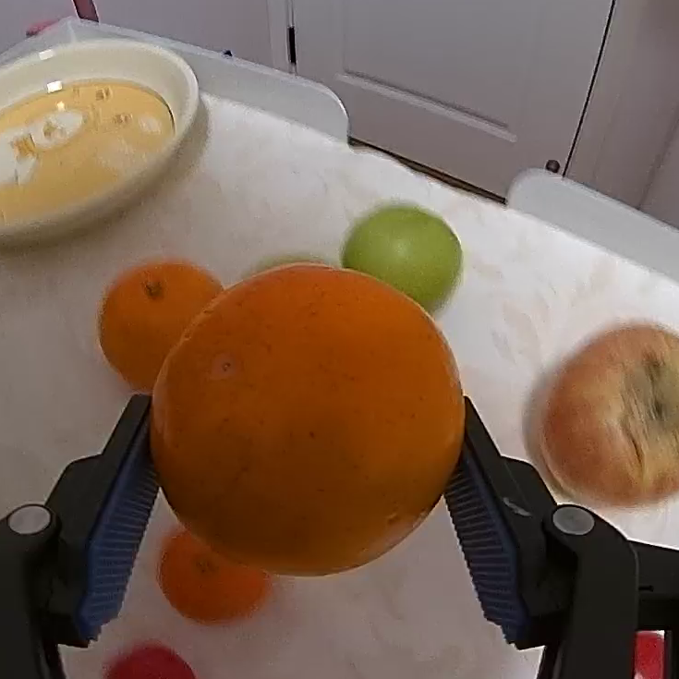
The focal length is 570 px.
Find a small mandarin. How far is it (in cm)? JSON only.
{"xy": [212, 578], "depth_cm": 15.8}
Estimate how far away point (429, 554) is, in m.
0.184
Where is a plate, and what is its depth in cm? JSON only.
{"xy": [185, 97], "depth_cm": 33.6}
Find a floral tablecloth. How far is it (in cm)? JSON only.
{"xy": [0, 421], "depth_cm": 22.4}
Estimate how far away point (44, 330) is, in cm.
25.7
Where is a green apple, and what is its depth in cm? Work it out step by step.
Position in the image: (402, 254)
Endpoints: (355, 222), (459, 278)
Apparent span = √((459 - 355)² + (278 - 222)²) = 118 px
Actual span ≈ 4.9 cm
Distance from the camera = focal length · actual span / apparent span = 570 · 4.9 / 118 = 23.7 cm
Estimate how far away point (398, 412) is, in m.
0.084
